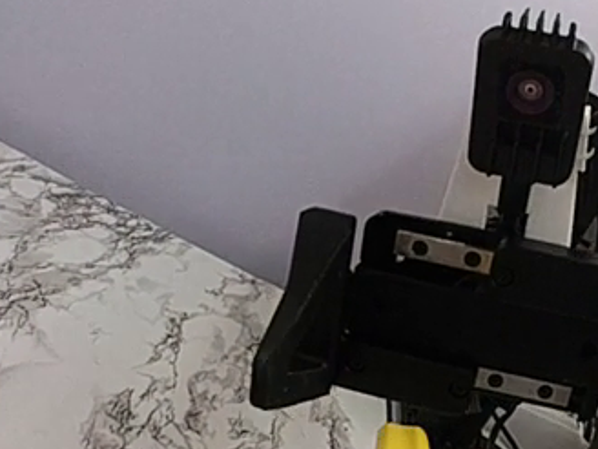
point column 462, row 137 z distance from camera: 680 millimetres
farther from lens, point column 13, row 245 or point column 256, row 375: Point column 13, row 245
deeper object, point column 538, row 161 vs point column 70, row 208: Point column 70, row 208
